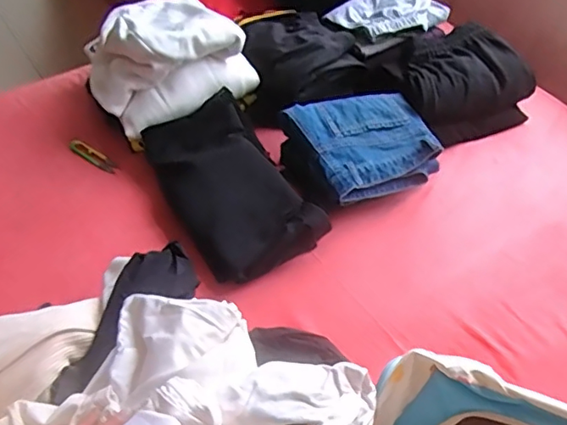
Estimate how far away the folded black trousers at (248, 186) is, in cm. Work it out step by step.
Endpoints: (187, 116), (282, 264)
Physical size ≈ 30.8 cm
Apparent size = √((282 − 187)² + (264 − 116)²) = 176 px
Focal length ≈ 550 px
Distance from the camera = focal length × physical size ÷ apparent size = 550 × 30.8 ÷ 176 = 96.2 cm
